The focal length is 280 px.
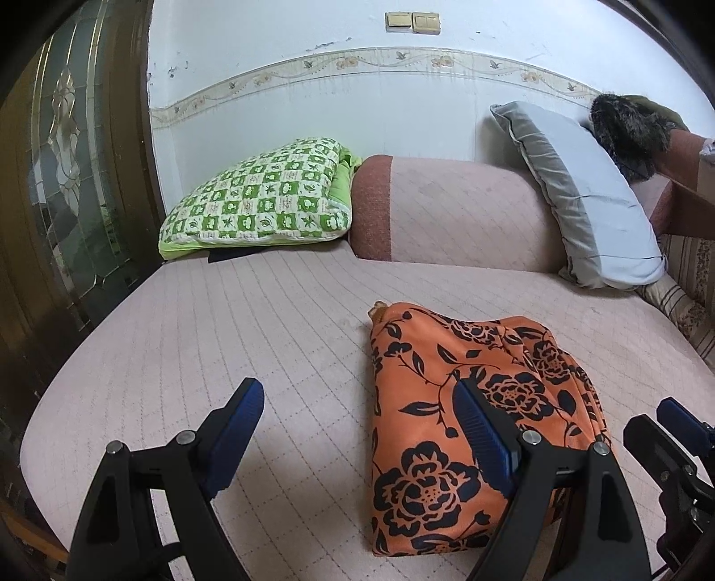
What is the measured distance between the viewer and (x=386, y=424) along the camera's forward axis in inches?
8.39

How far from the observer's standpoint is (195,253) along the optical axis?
2.153ft

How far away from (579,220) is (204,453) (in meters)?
0.67

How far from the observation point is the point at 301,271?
54.9cm

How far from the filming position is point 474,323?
0.37 m

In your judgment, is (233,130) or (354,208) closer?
(354,208)

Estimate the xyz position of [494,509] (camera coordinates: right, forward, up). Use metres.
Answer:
(0.101, 0.142, -0.149)

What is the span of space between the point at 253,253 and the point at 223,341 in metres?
0.30

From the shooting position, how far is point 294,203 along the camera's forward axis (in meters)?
0.56

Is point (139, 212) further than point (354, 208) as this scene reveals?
Yes

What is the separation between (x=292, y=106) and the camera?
2.424ft

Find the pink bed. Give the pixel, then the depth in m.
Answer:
[223, 349], 0.369 m

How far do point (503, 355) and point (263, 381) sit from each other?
0.29m

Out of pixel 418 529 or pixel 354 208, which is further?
pixel 354 208

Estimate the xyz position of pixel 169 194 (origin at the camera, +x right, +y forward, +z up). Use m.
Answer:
(-0.828, 0.931, 0.498)

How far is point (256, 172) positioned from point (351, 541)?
0.73 metres

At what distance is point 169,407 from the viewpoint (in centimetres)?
27.5

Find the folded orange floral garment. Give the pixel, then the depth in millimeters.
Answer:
[424, 432], 197 millimeters

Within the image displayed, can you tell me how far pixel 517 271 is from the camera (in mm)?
563
